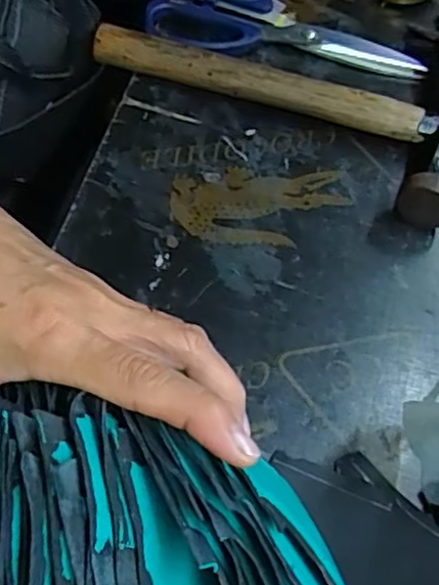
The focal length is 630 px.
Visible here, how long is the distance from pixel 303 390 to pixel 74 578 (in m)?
0.177

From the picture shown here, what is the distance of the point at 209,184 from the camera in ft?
1.260

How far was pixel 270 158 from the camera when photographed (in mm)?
395

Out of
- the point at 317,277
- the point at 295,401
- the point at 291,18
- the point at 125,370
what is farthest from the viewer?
the point at 291,18

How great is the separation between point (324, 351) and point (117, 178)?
0.521 feet

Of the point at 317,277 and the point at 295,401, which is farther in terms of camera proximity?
the point at 317,277

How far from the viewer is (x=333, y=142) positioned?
15.88 inches

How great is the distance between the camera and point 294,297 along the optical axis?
35.6 centimetres

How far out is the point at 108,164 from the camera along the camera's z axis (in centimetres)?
38.1

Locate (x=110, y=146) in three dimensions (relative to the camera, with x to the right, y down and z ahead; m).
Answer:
(-0.067, -0.088, 0.386)

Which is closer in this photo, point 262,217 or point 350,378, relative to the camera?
point 350,378

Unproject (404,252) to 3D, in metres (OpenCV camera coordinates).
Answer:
(0.109, -0.023, 0.374)

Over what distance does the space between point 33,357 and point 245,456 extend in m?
0.084

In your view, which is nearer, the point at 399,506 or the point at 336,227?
the point at 399,506

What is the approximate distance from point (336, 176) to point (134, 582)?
0.906ft

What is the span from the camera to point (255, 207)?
380 millimetres

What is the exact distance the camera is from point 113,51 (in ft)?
1.327

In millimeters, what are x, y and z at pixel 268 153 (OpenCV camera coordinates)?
(30, -86, 396)

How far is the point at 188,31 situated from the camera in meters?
0.426

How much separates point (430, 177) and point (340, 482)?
175 millimetres

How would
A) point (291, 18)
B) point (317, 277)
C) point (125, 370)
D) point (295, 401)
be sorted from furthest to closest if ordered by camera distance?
point (291, 18) → point (317, 277) → point (295, 401) → point (125, 370)

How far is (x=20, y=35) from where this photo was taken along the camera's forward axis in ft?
1.691

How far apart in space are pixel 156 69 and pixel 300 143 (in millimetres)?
103
